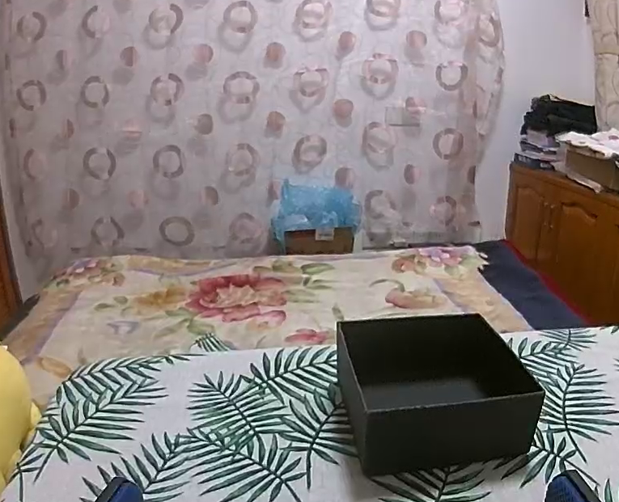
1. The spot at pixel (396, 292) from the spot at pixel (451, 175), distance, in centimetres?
Approx. 113.0 cm.
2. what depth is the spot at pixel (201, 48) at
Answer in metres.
Approx. 2.007 m.
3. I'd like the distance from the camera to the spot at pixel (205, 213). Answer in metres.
Approx. 2.210 m.
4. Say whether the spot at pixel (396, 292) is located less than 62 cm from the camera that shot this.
No.
